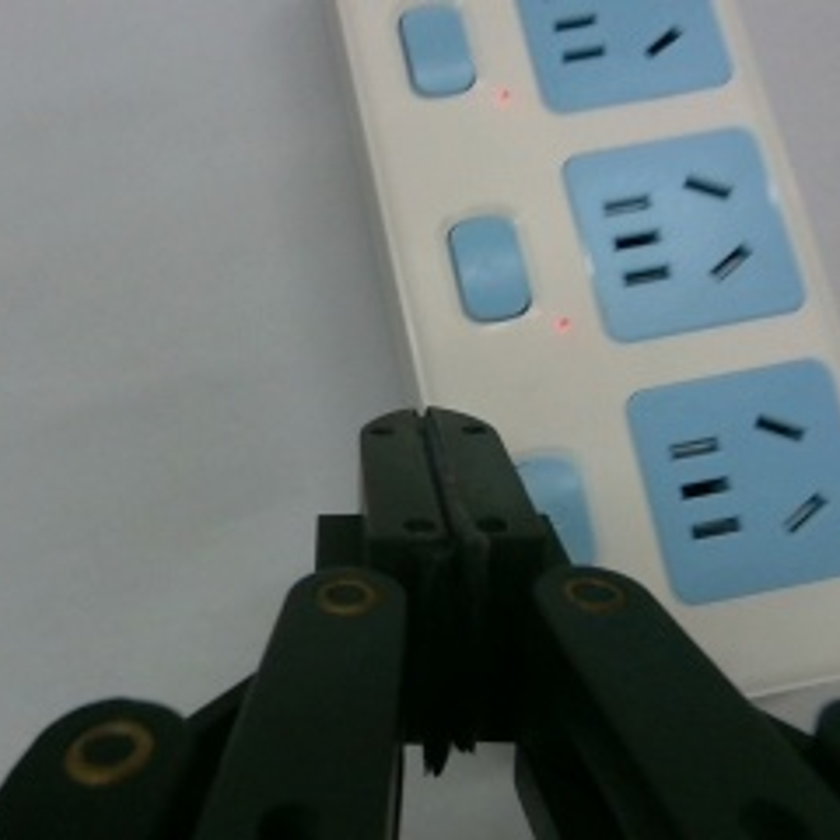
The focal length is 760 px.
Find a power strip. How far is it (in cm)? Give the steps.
Location: (614, 306)
Opposite edges: (419, 393), (820, 268)
Size in pixels = √((820 - 419)² + (393 - 268)²) = 420 px
Actual size ≈ 7.0 cm
Depth = focal length × actual size / size in pixels = 760 × 7.0 / 420 = 12.7 cm
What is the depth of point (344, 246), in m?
0.158
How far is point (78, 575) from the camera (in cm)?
14.6
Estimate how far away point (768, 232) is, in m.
0.126
